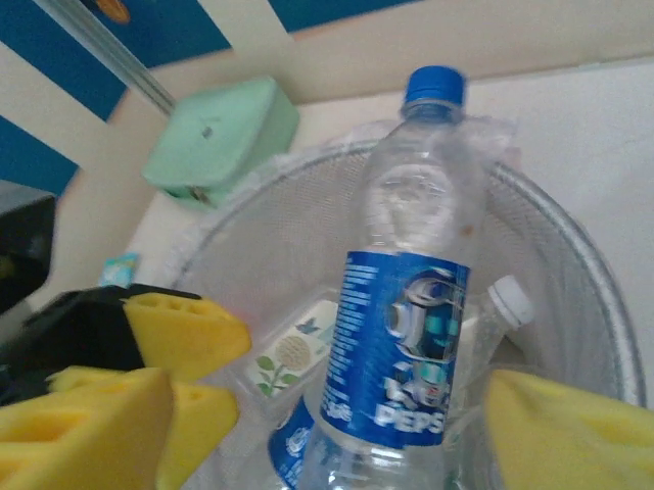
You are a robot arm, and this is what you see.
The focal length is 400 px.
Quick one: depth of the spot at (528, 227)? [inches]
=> It's 7.5 inches away.
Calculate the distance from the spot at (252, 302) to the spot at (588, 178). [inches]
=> 16.0 inches or so.
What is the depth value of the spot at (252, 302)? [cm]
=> The spot at (252, 302) sits about 29.0 centimeters away.
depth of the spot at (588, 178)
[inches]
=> Roughly 17.9 inches from the viewpoint.
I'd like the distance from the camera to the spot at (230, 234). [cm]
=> It's roughly 27.0 centimeters from the lens.
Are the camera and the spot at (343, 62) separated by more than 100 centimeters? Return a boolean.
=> False
